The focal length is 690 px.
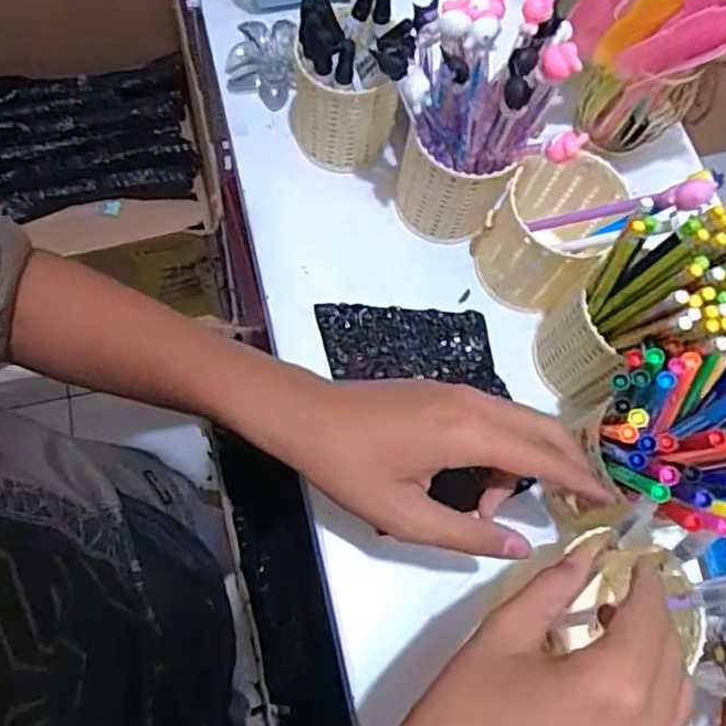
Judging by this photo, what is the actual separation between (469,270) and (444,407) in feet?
0.711

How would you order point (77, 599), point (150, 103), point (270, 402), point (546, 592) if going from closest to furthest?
point (546, 592)
point (270, 402)
point (77, 599)
point (150, 103)

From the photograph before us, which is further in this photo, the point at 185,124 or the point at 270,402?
the point at 185,124

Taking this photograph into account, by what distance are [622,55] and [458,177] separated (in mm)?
137

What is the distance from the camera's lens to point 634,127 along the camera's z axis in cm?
55.8

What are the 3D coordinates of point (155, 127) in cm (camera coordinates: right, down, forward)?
(-28.2, -31.9, 90.5)

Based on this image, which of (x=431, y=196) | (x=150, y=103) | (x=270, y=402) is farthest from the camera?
(x=150, y=103)

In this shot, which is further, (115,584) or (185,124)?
(185,124)

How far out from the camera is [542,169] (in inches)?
19.49

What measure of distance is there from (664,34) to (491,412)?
0.289m

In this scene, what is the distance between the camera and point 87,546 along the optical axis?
448 millimetres

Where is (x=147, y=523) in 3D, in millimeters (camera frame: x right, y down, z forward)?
(-168, 124, 536)

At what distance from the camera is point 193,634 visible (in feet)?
1.661

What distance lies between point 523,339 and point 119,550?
0.332 meters

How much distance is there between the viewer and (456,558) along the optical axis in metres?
0.472

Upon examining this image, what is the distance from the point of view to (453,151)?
1.676ft

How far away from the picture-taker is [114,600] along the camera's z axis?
0.464 m

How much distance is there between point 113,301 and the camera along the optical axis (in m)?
0.424

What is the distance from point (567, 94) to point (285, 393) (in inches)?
15.65

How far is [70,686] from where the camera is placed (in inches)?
16.62

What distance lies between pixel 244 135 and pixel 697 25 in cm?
34.1

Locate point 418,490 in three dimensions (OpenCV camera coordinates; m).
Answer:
(0.028, 0.066, 0.365)

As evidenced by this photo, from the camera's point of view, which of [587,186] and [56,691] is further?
[587,186]
